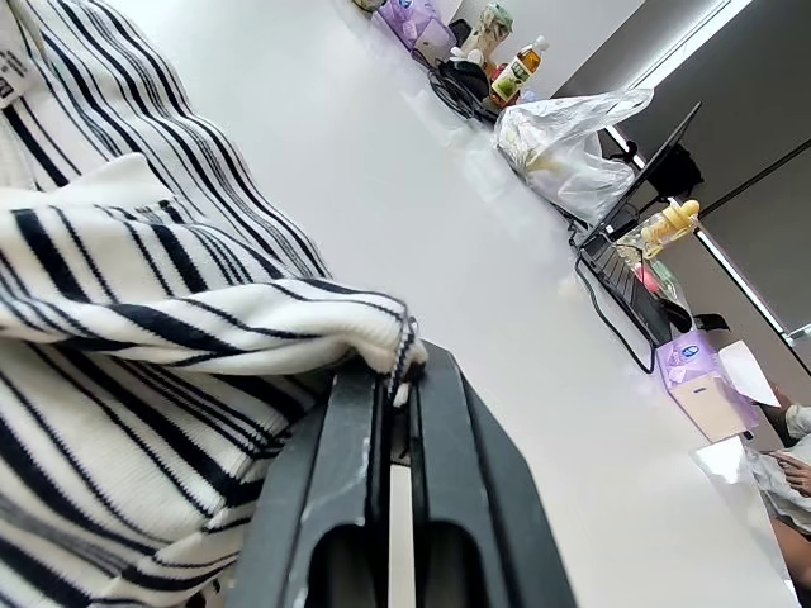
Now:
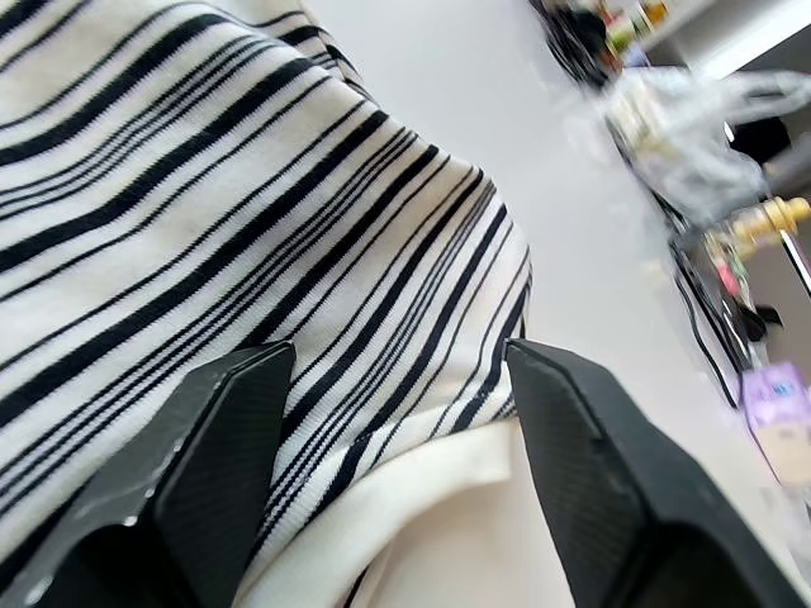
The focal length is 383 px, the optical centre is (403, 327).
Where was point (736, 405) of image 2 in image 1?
[651, 372]
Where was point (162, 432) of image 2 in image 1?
on the gripper
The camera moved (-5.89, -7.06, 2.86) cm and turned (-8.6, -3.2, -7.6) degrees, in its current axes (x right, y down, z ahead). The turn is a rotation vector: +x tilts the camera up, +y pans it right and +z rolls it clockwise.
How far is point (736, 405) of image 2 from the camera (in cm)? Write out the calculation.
Match in image 1: (651, 372)
Lens distortion: small
With the camera's turn undone = (651, 372) rotated by (8.6, 3.2, 7.6) degrees = (674, 350)
Disparity in x = 674 − 736 = -62 px
Pixels from centre = 674 − 403 = 271 px
Depth = (focal length × move right − pixels from centre × move ahead) ÷ disparity = (383 × (-5.89) − 271 × 2.86) ÷ (-62) = (-2255.87 − 775.06) ÷ (-62) = -3030.93 ÷ (-62) = 48.9 cm
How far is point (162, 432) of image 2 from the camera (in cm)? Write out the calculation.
Match in image 1: it moves with the camera, so can't triangulate
Depth by eye ≈ 5.9 cm
